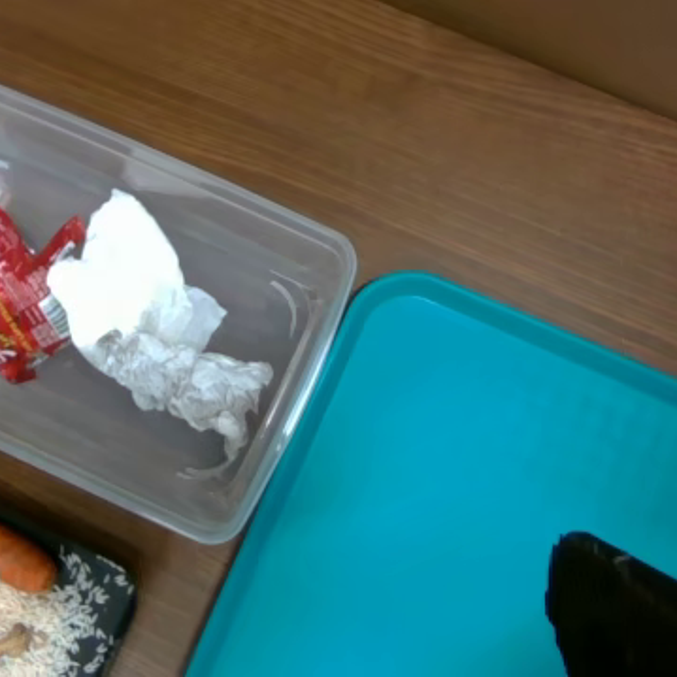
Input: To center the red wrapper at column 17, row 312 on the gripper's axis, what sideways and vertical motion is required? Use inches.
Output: 6.4 to the left, then 3.6 down
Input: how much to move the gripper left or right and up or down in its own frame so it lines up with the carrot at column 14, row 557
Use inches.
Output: 6.3 to the left, then 9.1 down
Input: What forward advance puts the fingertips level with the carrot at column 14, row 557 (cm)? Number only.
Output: 22.4
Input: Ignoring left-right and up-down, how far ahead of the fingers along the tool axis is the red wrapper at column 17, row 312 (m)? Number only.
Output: 0.304
